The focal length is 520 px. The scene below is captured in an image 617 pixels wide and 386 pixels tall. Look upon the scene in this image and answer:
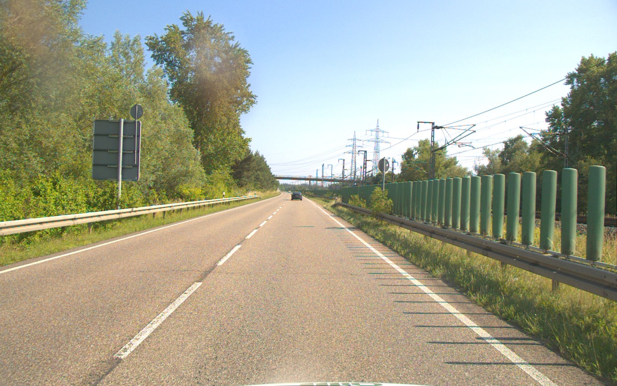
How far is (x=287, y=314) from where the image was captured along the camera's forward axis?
6.44 meters

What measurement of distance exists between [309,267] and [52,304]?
5.01 meters

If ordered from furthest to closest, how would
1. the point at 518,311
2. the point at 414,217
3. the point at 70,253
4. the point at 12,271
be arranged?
1. the point at 414,217
2. the point at 70,253
3. the point at 12,271
4. the point at 518,311

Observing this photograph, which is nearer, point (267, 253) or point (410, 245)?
point (267, 253)

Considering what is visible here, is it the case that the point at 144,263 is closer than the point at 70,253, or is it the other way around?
the point at 144,263

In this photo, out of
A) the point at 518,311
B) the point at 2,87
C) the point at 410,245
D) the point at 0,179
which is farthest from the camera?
the point at 2,87

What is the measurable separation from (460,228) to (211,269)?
6060 millimetres

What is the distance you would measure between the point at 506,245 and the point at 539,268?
1.26 m

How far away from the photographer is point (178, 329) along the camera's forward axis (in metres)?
5.84

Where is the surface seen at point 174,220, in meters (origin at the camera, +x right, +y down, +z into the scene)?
(-6.73, 1.40, 25.14)

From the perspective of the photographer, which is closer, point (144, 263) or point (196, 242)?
point (144, 263)

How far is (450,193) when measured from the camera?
44.3ft

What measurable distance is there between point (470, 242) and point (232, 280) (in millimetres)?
5114

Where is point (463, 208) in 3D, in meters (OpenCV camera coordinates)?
(3.52, 0.43, 12.20)

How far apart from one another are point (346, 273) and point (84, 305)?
186 inches

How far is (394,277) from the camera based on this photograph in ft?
31.2

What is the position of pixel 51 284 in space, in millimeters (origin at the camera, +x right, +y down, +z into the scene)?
(-4233, 1454, 8374)

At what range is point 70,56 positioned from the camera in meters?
18.5

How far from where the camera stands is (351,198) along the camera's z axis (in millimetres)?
38150

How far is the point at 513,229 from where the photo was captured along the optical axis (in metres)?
9.46

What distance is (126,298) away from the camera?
7.39m

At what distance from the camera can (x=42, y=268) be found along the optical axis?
9.95 metres

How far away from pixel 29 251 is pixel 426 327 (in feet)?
32.7
